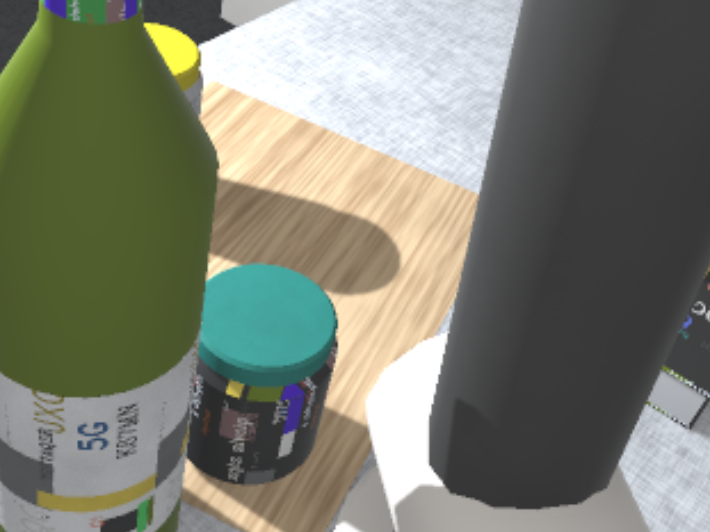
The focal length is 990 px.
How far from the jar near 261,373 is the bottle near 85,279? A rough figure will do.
0.16 m
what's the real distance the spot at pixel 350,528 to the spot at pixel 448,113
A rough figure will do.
0.43 m
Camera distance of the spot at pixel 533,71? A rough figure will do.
0.27 m
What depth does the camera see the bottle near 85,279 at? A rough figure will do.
0.33 m
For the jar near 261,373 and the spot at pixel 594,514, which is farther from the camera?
The jar near 261,373
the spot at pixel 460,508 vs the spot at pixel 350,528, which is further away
The spot at pixel 350,528
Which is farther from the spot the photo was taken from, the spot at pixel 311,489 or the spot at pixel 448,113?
The spot at pixel 448,113
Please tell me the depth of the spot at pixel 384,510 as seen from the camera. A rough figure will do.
0.50 m
